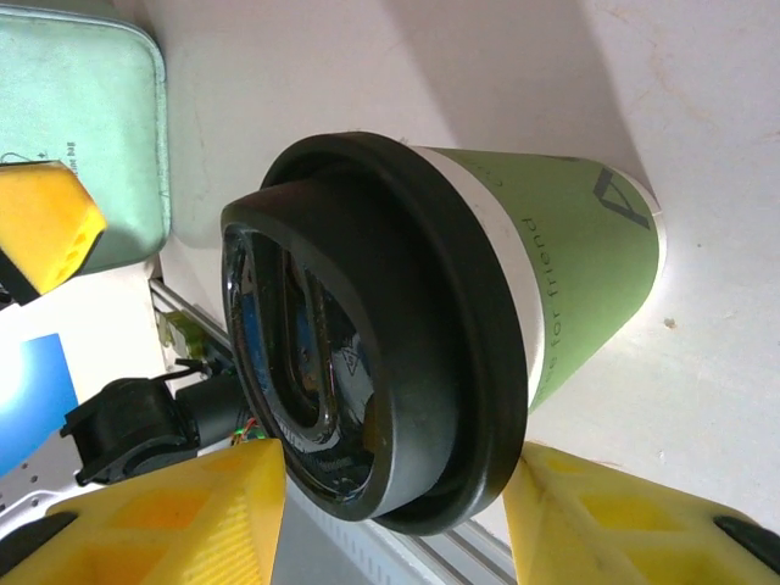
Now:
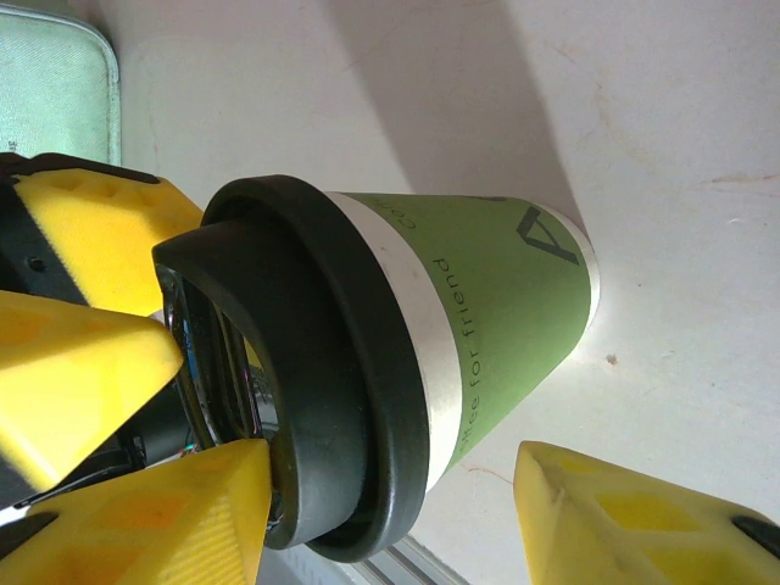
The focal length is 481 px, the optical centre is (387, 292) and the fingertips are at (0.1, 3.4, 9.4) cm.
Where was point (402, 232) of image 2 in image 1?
[492, 189]
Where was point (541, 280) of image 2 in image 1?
[617, 243]
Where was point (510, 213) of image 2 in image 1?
[585, 174]
